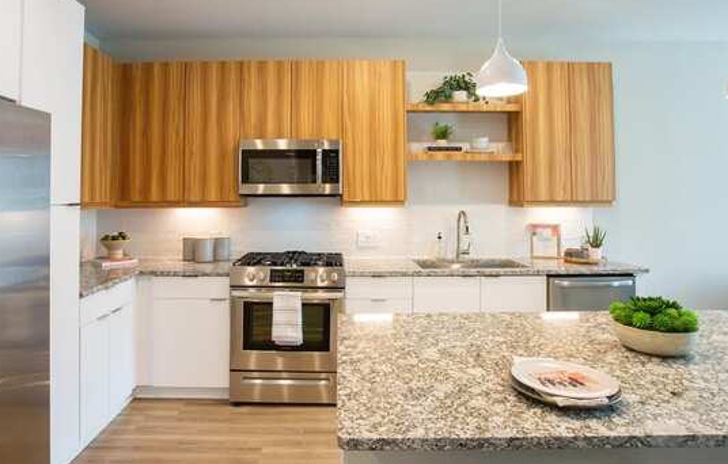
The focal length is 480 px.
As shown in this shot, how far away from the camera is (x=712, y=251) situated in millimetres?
4001

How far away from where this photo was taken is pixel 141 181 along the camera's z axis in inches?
133

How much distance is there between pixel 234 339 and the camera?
10.1 feet

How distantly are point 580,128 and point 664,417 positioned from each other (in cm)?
297

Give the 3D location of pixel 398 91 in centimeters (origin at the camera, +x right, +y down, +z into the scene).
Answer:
(24, -101, 348)

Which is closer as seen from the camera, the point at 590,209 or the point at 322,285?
the point at 322,285

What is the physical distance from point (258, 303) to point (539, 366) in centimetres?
217

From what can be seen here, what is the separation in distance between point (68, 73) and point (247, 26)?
1586 mm

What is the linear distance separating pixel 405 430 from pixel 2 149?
1.66 metres

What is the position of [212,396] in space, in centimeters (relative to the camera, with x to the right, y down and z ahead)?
(-104, 113, 319)

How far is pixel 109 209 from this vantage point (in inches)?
143

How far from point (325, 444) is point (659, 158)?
3.40 meters

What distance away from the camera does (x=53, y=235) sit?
201 centimetres

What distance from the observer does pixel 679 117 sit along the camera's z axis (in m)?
3.98

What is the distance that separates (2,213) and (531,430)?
1.80 meters

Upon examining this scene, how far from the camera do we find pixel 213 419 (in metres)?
2.87

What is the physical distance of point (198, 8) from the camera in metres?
3.16

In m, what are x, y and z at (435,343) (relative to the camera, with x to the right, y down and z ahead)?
(0.23, 0.36, 1.56)

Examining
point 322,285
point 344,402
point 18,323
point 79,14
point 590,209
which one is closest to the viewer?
point 344,402

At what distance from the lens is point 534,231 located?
3864 millimetres

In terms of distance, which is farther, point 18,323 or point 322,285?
point 322,285

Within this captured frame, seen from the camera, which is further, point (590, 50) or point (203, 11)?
point (590, 50)

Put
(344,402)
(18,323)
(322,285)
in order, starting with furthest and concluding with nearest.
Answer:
1. (322,285)
2. (18,323)
3. (344,402)
